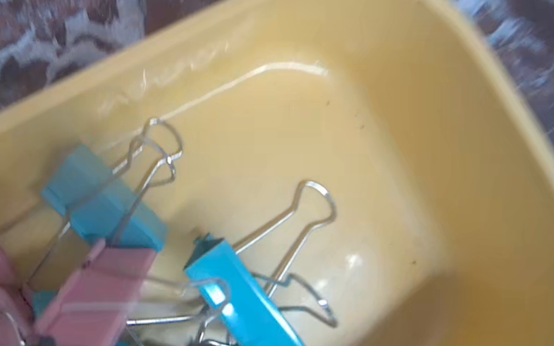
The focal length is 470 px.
Please report the distance between the lens and the spot at pixel (334, 80). [cm]
23.4 cm.

What's the range from the camera to the spot at pixel (244, 48) (cm)?
20.6 cm.

From this vantage point, how far off is the spot at pixel (509, 261) (cm)?
21.7 cm.

Could you check if the spot at pixel (10, 15) is closer to the camera than 39 cm? Yes or no?
Yes.

Range to the spot at pixel (51, 69) (cm)?
19.5 cm.

Depth of the spot at pixel (228, 115) from the viewer (cm)?
21.9 cm.

